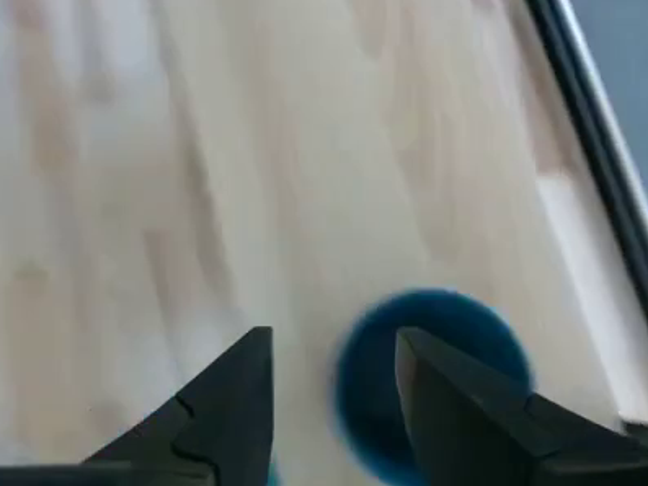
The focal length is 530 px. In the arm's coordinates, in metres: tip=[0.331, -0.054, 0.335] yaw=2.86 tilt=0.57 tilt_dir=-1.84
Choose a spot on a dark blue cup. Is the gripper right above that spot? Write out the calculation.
Dark blue cup: at (443, 312)
Going straight down, the gripper lands at: (320, 365)
Gap right in the picture: about 0.047 m
Gap up in the picture: about 0.020 m
Picture right, in the arm's axes = (cos(yaw), sin(yaw)) = (cos(2.86), sin(2.86)) = (-0.961, 0.278)
Picture up, in the arm's axes = (-sin(yaw), cos(yaw)) = (-0.278, -0.961)
Move = gap right * picture right + gap up * picture up = 0.047 * (-0.961, 0.278) + 0.020 * (-0.278, -0.961) = (-0.051, -0.006) m
New position = tip + move = (0.331, -0.054) + (-0.051, -0.006) = (0.280, -0.060) m
Length of the move = sqrt((-0.051)^2 + (-0.006)^2) = 0.051 m
Lined up (within 0.02 m)? 0.051 >= 0.02, so no
